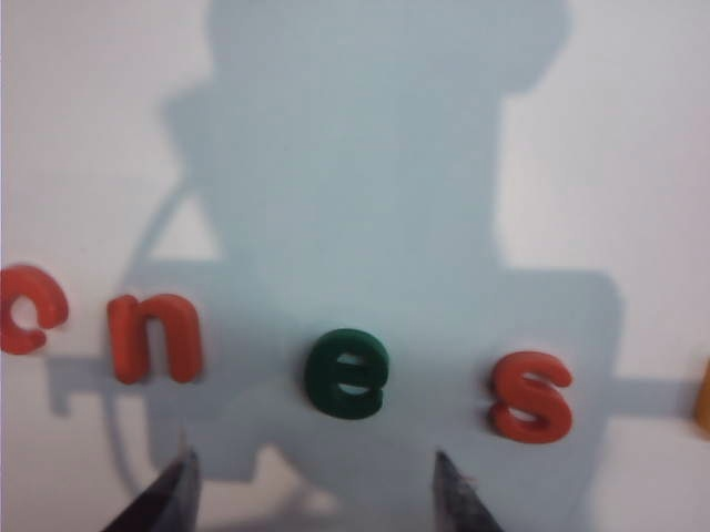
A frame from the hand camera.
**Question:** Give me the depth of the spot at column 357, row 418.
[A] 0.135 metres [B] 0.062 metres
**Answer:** A

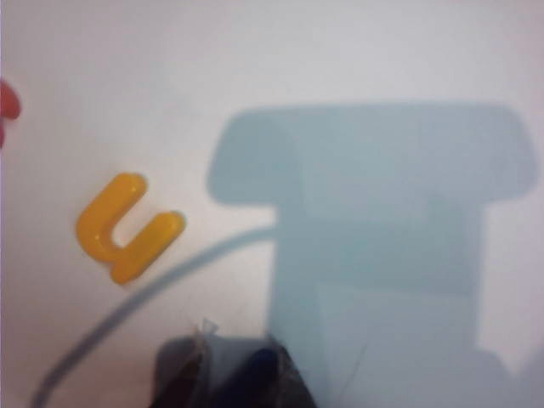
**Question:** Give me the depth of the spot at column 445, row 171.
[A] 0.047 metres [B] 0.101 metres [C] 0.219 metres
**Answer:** B

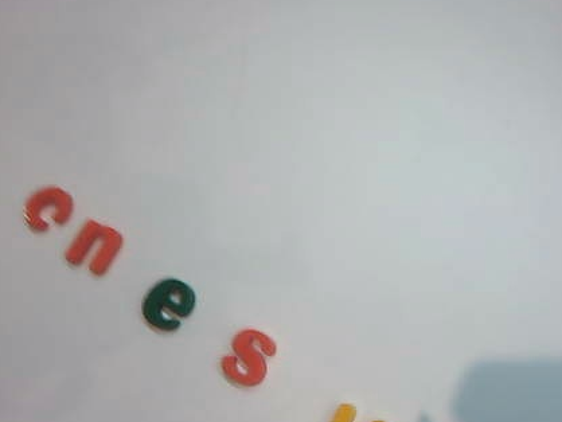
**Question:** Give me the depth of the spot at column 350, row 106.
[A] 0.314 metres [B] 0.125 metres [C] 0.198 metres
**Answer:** A

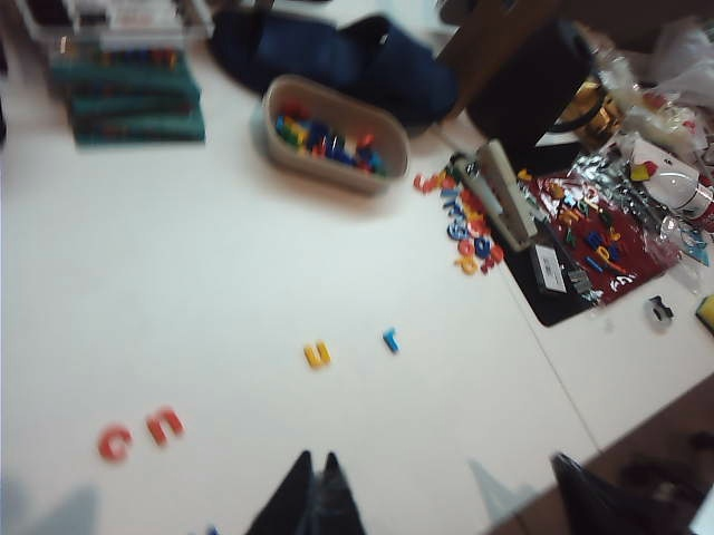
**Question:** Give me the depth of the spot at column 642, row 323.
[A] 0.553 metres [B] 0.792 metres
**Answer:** B

